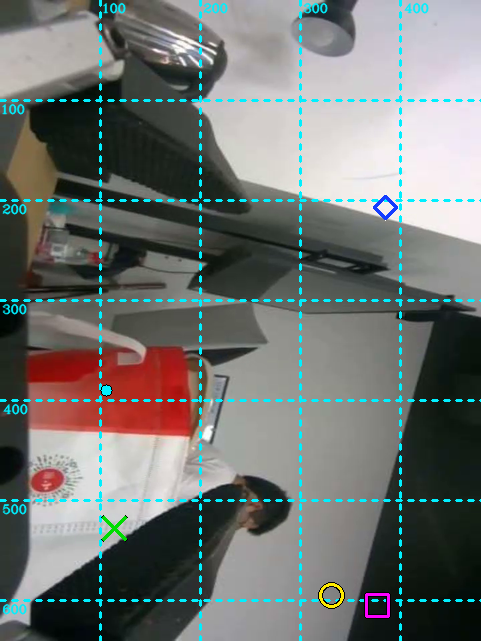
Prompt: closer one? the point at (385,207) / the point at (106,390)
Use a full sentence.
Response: Between the point at (385,207) and the point at (106,390), the lens is nearest to the point at (106,390).

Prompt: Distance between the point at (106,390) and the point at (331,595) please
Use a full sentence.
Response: In the real scene, the point at (106,390) and the point at (331,595) are separated by 402 cm, point to point.

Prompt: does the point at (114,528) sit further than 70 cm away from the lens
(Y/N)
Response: N.

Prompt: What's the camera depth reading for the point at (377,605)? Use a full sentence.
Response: In this image, the depth of the point at (377,605) is roughly 330 cm.

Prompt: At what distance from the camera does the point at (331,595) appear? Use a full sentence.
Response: The camera's distance to the point at (331,595) comes out to 324 cm.

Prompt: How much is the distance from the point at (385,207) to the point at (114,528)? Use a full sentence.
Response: The segment joining the point at (385,207) and the point at (114,528) has a length of 98 cm.

